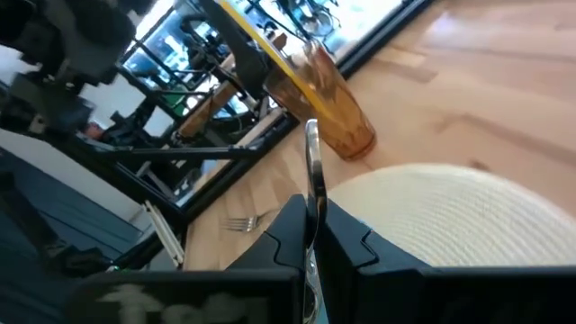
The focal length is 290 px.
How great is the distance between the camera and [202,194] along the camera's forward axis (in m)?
0.662

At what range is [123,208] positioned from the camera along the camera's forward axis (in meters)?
3.560

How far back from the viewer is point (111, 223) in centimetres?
328.7

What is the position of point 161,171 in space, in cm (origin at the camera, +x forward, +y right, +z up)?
(178.7, -76.4, -6.9)

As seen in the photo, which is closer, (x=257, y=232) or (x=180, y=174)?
(x=257, y=232)

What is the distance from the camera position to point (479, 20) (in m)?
0.429

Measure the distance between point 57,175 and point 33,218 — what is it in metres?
3.139

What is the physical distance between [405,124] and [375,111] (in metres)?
0.075

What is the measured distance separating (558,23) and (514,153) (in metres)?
0.186

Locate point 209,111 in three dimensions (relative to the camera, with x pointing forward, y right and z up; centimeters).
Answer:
(156.4, -41.3, 26.1)

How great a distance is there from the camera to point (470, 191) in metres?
0.267

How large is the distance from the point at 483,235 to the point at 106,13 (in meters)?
0.351

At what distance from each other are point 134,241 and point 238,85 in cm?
275.2

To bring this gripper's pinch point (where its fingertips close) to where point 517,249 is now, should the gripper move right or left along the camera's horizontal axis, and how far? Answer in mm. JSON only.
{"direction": "right", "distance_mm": 160}

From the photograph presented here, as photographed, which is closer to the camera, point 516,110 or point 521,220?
point 521,220

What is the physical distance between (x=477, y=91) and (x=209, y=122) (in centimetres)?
142.8

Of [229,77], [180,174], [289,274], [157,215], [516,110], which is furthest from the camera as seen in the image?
[180,174]

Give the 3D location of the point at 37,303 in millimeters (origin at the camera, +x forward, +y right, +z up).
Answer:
(2187, -1876, -1082)

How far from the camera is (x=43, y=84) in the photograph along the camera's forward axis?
0.793 ft

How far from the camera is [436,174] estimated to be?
0.305 meters

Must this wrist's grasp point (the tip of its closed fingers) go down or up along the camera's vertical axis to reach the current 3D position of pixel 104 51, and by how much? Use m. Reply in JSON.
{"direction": "up", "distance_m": 0.104}

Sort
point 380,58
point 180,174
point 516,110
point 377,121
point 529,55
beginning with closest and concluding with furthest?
point 516,110 < point 529,55 < point 377,121 < point 380,58 < point 180,174

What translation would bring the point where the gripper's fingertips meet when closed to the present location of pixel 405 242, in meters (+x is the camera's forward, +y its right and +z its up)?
(0.170, 0.103, -0.060)

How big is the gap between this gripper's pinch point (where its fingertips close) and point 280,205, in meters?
0.360

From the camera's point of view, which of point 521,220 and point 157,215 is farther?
point 157,215

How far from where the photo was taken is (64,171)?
10.413 ft

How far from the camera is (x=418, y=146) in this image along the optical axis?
34.8 centimetres
